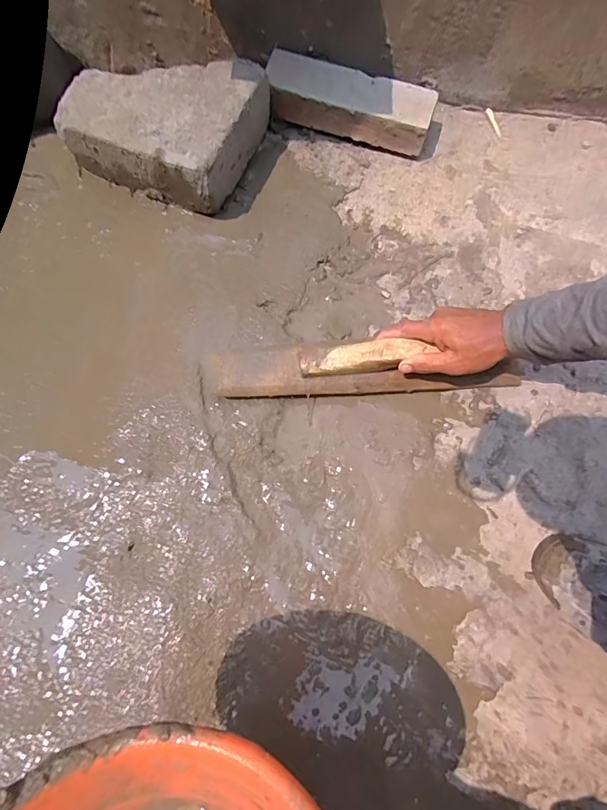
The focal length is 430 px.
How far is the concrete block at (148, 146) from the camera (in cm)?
61.6
